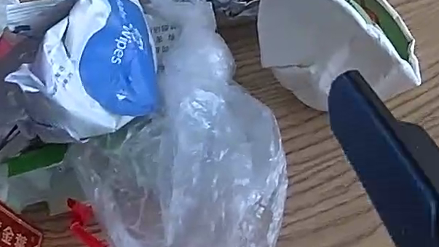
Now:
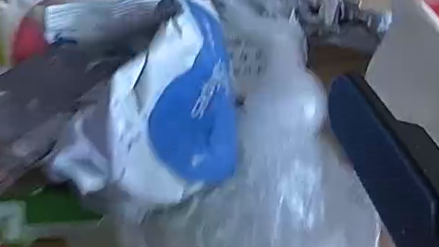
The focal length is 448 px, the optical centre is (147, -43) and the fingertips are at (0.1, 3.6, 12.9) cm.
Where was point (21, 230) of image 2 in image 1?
[9, 194]
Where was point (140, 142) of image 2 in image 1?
[73, 80]
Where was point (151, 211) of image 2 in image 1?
[93, 138]
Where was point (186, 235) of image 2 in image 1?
[124, 158]
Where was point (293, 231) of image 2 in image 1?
[199, 137]
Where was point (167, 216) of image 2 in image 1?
[109, 145]
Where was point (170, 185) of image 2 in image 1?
[104, 116]
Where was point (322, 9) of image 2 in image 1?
out of view
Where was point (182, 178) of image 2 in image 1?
[113, 112]
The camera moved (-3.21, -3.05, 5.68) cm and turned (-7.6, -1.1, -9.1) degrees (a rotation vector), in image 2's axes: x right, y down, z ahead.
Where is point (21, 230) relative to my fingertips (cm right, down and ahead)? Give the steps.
Same point in image 1: (9, 194)
Lens distortion: too large to triangulate
Estimated depth: about 15.3 cm
Right of the camera: about -5.1 cm
Down from the camera: about 11.2 cm
Offset = (right, down, depth) - fingertips = (-5.1, 11.2, 15.3) - (0.1, 3.6, 12.9) = (-5.2, 7.6, 2.4) cm
Between the fingers? no
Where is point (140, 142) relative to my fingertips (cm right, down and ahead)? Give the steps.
Same point in image 1: (73, 80)
Lens distortion: significant, but it mostly cancels in the depth
With the camera's turn undone = (73, 80) rotated by (7.6, 1.1, 9.1) degrees = (70, 6)
Parallax in y = 6 - 142 = -136 px
Pixels from centre = 6 - (-43) = 49 px
Depth = (focal length * move down - pixels from centre * move ahead) / parallax = (448 * (-3.05) - 49 * 5.68) / (-136) = (-1366.4 - 278.32) / (-136) = -1644.72 / (-136) = 12.1 cm
Right of the camera: about -0.2 cm
Down from the camera: about 5.3 cm
Offset = (right, down, depth) - fingertips = (-0.2, 5.3, 12.1) - (0.1, 3.6, 12.9) = (-0.3, 1.7, -0.8) cm
Between the fingers? maybe
